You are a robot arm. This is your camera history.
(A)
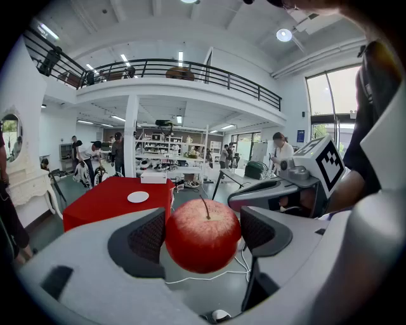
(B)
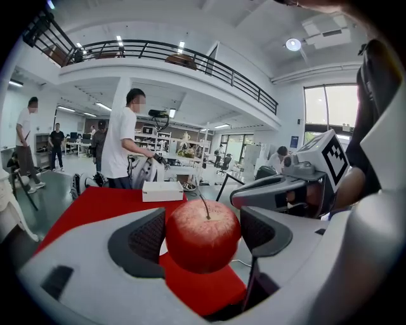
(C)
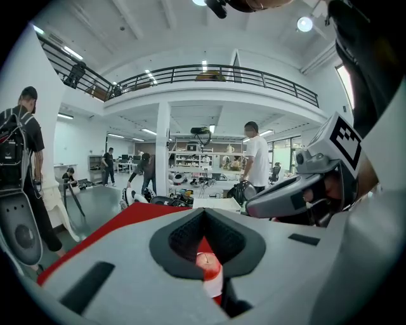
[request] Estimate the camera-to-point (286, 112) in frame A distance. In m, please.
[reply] Point (286, 112) in frame A has a depth from the camera of 3.00 m.
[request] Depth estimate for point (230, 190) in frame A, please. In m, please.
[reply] Point (230, 190) in frame A has a depth from the camera of 2.66 m.
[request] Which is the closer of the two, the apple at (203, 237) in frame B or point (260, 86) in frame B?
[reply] When the apple at (203, 237) in frame B and point (260, 86) in frame B are compared by distance to the camera, the closer is the apple at (203, 237) in frame B.
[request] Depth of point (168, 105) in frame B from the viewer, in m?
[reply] The depth of point (168, 105) in frame B is 3.52 m.
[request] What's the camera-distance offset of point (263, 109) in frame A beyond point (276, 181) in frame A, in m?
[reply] Compared with point (276, 181) in frame A, point (263, 109) in frame A is farther from the lens by 2.57 m.
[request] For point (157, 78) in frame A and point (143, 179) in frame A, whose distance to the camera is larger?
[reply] Of point (157, 78) in frame A and point (143, 179) in frame A, the one sitting further away is point (157, 78) in frame A.
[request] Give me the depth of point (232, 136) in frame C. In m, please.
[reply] The distance from the camera to point (232, 136) in frame C is 2.08 m.
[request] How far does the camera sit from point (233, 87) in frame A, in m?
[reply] Along the camera's viewing axis, point (233, 87) in frame A is 2.62 m out.
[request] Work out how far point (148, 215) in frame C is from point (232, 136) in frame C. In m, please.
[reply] The actual distance between point (148, 215) in frame C and point (232, 136) in frame C is close to 2.09 m.
